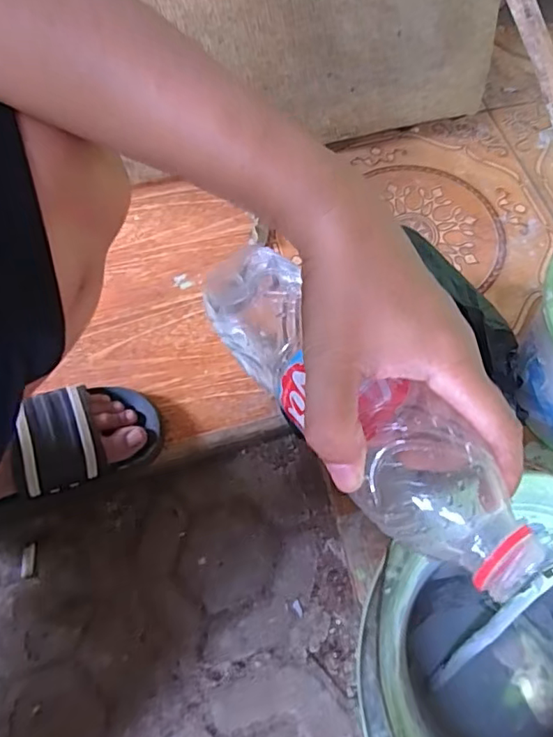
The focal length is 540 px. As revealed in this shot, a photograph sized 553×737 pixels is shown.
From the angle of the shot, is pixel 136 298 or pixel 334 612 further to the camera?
pixel 136 298

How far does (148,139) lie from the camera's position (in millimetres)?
252

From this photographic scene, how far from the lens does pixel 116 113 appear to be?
247 mm

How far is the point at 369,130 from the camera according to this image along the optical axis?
2.298 ft

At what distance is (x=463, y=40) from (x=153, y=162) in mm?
502

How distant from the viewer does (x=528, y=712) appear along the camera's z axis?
486 mm

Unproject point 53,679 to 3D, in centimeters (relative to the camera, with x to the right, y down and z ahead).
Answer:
(-19.5, 27.6, 58.0)

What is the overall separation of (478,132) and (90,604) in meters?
0.780

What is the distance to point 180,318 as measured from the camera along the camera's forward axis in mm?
680

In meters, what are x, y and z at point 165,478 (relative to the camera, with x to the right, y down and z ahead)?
(-0.111, 0.109, 0.633)

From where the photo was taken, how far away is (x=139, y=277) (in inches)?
28.00

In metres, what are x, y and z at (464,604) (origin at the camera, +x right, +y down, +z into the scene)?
(0.182, 0.214, 0.522)

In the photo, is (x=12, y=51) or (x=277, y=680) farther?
(x=277, y=680)

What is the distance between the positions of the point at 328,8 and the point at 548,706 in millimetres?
692

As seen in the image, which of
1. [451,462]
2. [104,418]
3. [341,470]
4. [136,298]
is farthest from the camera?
[136,298]

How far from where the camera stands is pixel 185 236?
0.733 meters

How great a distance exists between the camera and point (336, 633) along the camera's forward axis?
564 millimetres

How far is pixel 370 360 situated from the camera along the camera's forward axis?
0.233 metres

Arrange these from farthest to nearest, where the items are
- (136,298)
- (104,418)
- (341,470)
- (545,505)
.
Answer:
(136,298) → (104,418) → (545,505) → (341,470)

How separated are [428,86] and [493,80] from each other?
0.258 m

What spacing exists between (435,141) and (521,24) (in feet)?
1.365

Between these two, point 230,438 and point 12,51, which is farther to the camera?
point 230,438

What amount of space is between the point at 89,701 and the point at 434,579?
0.333 meters
